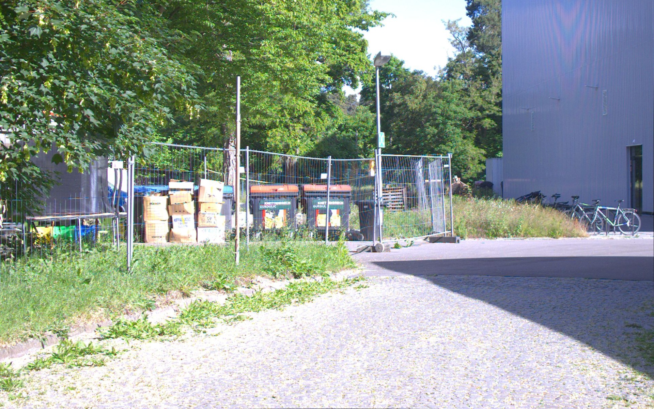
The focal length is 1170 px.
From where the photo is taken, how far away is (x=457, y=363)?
379 inches

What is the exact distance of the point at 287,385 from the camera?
8617mm

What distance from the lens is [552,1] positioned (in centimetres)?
6823

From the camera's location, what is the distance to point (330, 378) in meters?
8.82

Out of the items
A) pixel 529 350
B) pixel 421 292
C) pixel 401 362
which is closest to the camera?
pixel 401 362

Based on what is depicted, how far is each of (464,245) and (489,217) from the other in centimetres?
569

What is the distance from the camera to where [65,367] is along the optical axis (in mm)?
9600

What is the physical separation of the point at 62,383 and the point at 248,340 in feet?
9.09

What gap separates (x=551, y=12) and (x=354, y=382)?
62.3 meters

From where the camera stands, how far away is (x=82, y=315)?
11763mm

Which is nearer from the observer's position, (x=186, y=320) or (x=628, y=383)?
(x=628, y=383)

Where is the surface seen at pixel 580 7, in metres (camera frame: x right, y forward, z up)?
(13.52, 61.65, 10.12)

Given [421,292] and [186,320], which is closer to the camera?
[186,320]

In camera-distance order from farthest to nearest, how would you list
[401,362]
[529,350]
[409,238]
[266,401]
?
1. [409,238]
2. [529,350]
3. [401,362]
4. [266,401]

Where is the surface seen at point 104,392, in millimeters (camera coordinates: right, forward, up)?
(-1579, 8344, -1365)

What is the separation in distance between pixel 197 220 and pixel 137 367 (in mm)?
19782

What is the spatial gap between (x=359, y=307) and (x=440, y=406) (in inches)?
234

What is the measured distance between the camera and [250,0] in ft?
90.6

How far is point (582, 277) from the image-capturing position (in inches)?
691

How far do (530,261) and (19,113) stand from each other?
1166cm

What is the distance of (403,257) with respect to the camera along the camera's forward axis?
22.9 metres

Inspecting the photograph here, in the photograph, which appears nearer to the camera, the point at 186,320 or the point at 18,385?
the point at 18,385

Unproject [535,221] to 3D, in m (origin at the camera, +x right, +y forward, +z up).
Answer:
(5.59, 30.90, -0.56)
